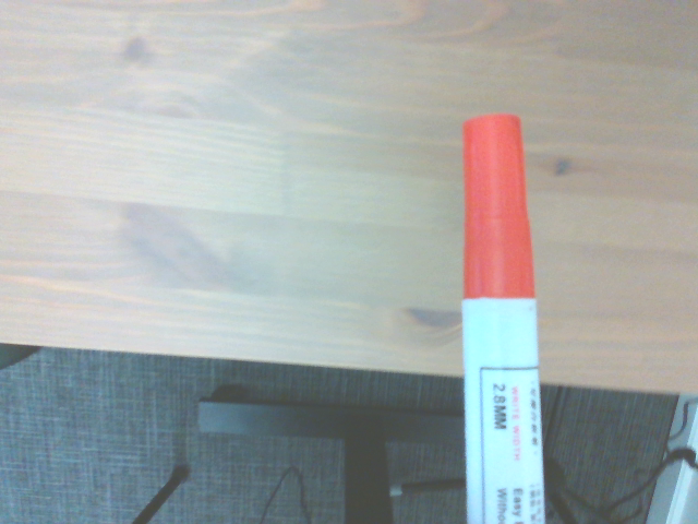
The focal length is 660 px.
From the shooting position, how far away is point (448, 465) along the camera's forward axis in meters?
1.228

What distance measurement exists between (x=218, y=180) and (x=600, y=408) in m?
1.051

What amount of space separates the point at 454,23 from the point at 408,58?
0.025 meters

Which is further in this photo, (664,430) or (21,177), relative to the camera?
(664,430)

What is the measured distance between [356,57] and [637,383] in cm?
23.0

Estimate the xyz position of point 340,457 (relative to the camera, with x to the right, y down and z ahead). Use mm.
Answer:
(-14, 359, 1228)

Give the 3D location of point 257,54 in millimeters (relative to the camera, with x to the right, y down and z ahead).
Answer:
(-42, -97, 307)

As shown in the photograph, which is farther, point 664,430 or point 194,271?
point 664,430

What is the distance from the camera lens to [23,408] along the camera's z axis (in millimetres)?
1196

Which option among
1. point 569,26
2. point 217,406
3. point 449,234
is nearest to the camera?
point 569,26

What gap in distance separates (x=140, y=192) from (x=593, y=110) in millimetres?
223

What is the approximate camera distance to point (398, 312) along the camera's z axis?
35.0 cm

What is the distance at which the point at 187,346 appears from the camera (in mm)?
358

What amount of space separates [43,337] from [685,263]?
338 millimetres

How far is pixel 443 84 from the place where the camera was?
1.020ft

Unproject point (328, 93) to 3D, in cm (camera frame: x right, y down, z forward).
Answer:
(-0.9, -8.1, 31.3)

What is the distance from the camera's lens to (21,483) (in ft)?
4.084

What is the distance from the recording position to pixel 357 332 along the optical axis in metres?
0.354

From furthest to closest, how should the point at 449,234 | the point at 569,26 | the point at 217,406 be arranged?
the point at 217,406 → the point at 449,234 → the point at 569,26

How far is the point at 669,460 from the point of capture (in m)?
1.212

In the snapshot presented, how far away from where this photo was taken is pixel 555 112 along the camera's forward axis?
0.314 meters

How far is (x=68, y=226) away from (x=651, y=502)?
1260mm

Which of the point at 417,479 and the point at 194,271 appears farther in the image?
the point at 417,479
